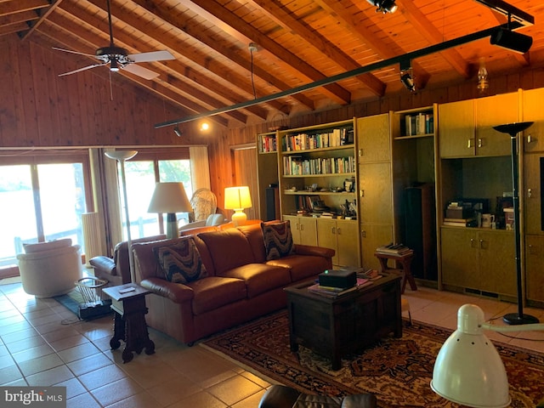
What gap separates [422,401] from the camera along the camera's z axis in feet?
8.71

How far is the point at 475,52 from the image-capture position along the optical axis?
4.46 meters

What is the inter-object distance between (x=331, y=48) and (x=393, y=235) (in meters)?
2.44

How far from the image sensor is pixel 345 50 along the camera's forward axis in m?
4.98

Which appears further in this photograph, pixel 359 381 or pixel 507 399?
pixel 359 381

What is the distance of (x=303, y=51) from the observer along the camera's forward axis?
5184mm

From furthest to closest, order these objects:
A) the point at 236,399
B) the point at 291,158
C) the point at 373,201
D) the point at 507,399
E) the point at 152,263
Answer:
the point at 291,158
the point at 373,201
the point at 152,263
the point at 236,399
the point at 507,399

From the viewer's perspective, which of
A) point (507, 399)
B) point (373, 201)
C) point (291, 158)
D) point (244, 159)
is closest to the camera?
point (507, 399)

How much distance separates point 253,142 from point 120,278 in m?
4.13

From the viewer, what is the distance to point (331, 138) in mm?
5953

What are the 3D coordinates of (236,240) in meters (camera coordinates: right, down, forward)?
(-0.42, 0.43, 4.83)

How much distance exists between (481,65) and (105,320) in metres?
5.05

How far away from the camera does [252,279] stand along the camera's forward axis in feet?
13.7

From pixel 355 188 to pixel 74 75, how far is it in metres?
5.38

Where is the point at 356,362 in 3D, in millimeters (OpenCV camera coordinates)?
(666, 1248, 3188)

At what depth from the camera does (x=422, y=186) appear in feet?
16.4

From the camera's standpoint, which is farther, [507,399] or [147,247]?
[147,247]

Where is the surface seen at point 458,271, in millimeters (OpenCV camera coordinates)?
(2158, 781, 4684)

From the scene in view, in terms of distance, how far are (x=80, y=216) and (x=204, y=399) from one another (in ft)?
19.0

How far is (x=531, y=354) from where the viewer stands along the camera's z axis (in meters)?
3.15

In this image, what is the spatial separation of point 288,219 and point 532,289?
142 inches

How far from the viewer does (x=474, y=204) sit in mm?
4738

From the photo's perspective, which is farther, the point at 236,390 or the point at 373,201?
the point at 373,201
